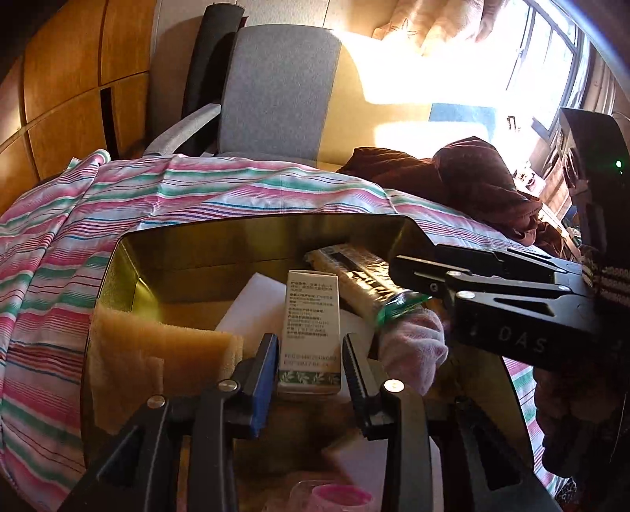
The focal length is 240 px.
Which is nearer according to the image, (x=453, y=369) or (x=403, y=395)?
(x=403, y=395)

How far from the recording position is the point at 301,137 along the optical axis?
0.747 metres

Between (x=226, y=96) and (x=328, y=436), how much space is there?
933 millimetres

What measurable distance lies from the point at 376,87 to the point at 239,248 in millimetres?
812

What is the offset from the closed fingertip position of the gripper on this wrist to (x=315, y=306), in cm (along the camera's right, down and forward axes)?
(0.3, -1.9, -1.1)

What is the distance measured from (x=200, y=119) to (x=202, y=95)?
0.271m

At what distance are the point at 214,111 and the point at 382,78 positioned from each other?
1.931 feet

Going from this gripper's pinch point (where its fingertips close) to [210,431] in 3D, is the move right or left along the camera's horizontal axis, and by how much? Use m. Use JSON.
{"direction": "left", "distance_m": 0.027}

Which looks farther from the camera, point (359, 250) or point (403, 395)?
point (359, 250)

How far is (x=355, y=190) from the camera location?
317mm

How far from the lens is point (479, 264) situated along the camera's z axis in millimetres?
138

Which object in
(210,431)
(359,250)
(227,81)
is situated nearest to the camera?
(210,431)

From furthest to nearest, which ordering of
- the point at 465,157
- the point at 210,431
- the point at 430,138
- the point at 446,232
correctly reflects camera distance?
the point at 430,138, the point at 465,157, the point at 446,232, the point at 210,431

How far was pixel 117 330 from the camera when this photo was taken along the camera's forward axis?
0.230 feet

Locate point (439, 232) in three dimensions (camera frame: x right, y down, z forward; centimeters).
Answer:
(19.0, -6.3, 31.5)

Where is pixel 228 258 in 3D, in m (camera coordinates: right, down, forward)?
(-0.072, -0.015, 0.205)

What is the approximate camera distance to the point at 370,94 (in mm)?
645

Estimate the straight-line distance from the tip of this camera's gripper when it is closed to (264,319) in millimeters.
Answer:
37

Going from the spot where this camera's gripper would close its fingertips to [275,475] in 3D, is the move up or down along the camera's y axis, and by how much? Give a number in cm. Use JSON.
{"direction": "down", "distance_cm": 9.1}

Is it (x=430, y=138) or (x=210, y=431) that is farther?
(x=430, y=138)

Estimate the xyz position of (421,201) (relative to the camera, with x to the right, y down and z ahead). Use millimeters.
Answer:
(191, -126, 371)

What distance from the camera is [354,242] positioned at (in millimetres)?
229

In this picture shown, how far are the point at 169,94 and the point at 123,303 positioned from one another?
3.886 ft

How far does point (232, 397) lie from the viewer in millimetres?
67

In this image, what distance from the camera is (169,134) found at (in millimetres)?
439

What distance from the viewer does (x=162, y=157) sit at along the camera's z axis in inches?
12.63

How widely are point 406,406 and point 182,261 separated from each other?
19.7 centimetres
